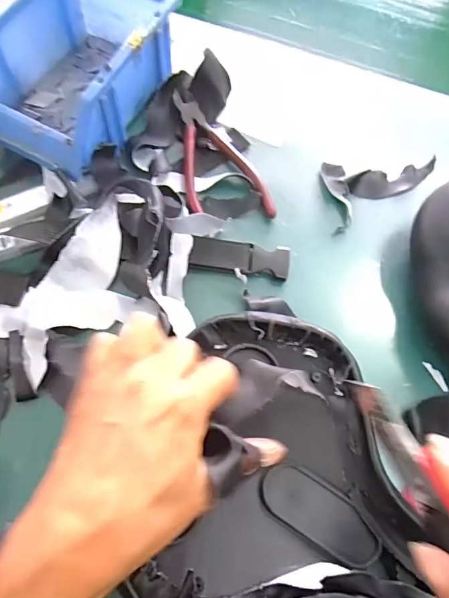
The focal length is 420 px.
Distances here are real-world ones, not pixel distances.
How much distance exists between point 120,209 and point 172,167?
6.8 centimetres

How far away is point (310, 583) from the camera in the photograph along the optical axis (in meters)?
0.223

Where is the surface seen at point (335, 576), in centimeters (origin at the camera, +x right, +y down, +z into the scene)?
(5.9, 14.9, 22.6)

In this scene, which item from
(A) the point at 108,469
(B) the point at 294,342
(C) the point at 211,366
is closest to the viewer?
(A) the point at 108,469

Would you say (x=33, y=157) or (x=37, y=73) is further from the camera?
(x=37, y=73)

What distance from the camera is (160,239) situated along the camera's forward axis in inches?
12.91

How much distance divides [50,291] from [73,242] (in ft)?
0.142

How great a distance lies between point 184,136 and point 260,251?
0.136 m

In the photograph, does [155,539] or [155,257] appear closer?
[155,539]

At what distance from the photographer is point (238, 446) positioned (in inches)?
8.24

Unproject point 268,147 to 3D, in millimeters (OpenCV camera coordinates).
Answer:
(42, -148, 412)

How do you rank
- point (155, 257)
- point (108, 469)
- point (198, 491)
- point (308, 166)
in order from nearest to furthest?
point (108, 469) < point (198, 491) < point (155, 257) < point (308, 166)

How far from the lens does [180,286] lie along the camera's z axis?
340 millimetres

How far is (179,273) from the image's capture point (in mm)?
341

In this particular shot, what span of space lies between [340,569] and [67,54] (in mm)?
500

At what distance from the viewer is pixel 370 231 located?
0.381 metres

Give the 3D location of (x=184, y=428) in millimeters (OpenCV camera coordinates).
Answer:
(-18, 58, 188)

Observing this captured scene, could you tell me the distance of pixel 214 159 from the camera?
0.398 meters

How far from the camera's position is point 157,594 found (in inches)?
8.62

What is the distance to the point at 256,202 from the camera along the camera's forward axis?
1.262 ft

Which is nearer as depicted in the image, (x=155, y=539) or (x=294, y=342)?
(x=155, y=539)

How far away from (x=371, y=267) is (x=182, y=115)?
22.5 centimetres
